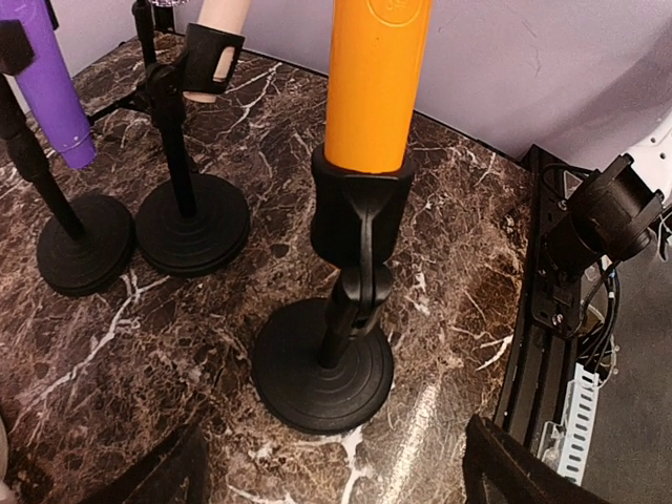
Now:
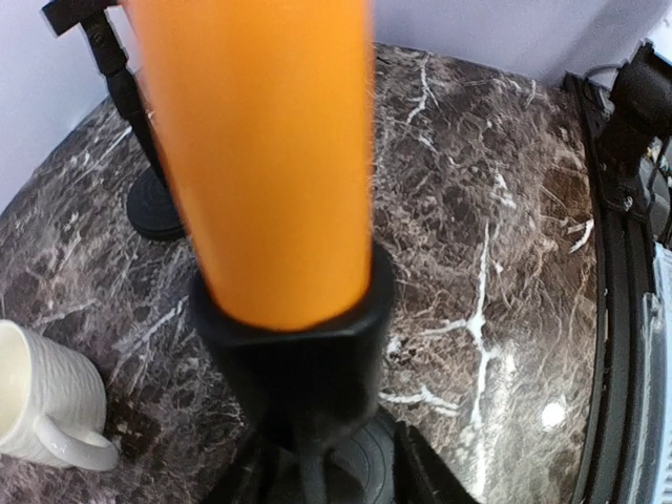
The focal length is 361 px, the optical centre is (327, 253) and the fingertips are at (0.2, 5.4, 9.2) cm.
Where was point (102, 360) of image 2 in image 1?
[5, 407]
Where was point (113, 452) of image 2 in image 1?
[12, 502]
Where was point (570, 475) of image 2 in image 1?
out of view
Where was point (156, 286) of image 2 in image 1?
[56, 344]
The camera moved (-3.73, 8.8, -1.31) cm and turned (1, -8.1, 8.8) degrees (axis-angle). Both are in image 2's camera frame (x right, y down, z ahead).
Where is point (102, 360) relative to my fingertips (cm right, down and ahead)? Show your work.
In image 1: (5, 407)
Lens distortion: too large to triangulate
Depth by eye ≈ 25.1 cm
Right of the camera ≈ -18.7 cm
Down from the camera ≈ 8.9 cm
From the fingertips = (right, down, depth) - fingertips = (-18.7, 8.9, 25.1) - (0.2, 5.4, 9.2) = (-18.9, 3.5, 15.9) cm
If I closed now, would that point be between the fingertips? no
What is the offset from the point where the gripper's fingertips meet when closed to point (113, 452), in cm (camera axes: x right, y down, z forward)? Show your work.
In image 1: (12, 502)
Lens distortion: too large to triangulate
Depth by eye ≈ 18.9 cm
Right of the camera ≈ -14.5 cm
Down from the camera ≈ 13.4 cm
From the fingertips = (right, down, depth) - fingertips = (-14.5, 13.4, 18.9) - (0.2, 5.4, 9.2) = (-14.7, 8.0, 9.7) cm
If I closed now, would that point be between the fingertips? no
